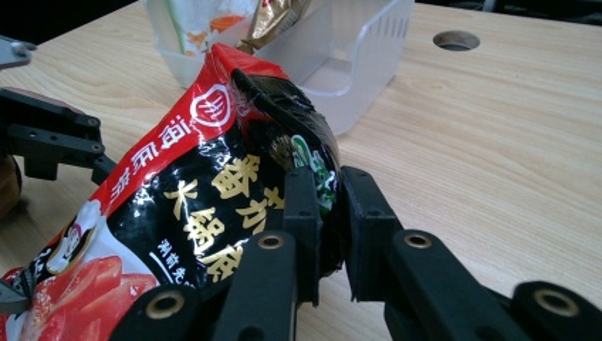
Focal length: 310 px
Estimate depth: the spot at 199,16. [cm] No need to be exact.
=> 29 cm
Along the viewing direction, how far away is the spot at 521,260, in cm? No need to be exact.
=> 18 cm
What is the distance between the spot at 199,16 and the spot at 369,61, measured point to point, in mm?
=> 173 mm
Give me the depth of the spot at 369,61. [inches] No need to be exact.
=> 9 in
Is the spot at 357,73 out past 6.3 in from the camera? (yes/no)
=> yes
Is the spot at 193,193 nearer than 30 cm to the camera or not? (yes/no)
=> yes
